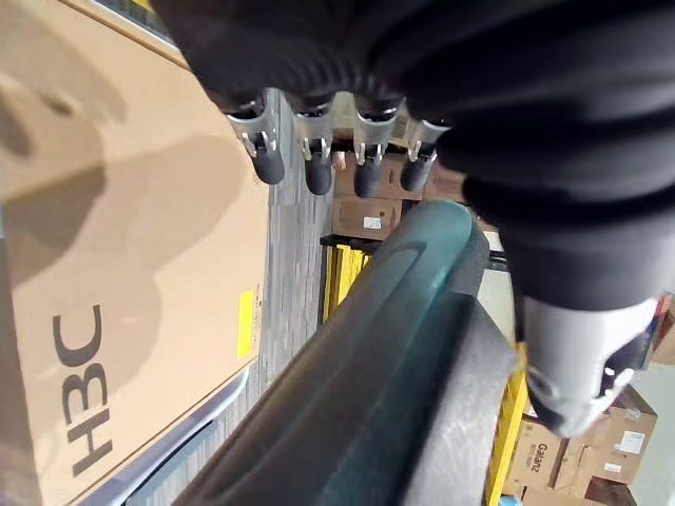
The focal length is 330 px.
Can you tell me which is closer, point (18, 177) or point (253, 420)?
point (253, 420)

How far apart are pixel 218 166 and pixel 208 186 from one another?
32 mm

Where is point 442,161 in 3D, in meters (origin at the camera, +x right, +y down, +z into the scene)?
(0.021, -0.023, 0.071)

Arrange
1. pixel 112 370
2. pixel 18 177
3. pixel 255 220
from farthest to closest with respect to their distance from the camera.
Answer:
pixel 255 220 → pixel 112 370 → pixel 18 177

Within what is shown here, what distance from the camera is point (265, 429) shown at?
7.3 centimetres

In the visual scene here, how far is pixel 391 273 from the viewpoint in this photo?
99mm

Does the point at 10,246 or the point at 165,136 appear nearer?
the point at 10,246

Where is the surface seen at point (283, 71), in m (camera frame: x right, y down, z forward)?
(-0.013, -0.042, 0.069)

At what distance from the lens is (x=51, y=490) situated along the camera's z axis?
25.2cm

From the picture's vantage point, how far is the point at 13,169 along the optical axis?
217 millimetres

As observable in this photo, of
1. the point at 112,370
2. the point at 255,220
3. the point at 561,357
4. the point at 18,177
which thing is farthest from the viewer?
the point at 255,220

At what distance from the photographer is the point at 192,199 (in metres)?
0.37

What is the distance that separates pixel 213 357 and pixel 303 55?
0.43 metres

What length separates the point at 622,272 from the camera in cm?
5.6

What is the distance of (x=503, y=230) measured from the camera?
6.5 centimetres

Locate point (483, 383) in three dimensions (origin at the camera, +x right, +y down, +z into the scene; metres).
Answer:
(0.038, 0.031, 0.088)

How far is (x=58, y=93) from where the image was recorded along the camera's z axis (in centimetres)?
23.1

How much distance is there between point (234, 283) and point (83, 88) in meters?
0.27

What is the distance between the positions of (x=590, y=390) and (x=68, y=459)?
36.7 centimetres

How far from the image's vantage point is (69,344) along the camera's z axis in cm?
25.8

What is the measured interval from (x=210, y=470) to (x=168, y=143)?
0.34 metres

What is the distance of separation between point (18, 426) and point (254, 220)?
0.34 meters

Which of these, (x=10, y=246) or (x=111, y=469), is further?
(x=111, y=469)
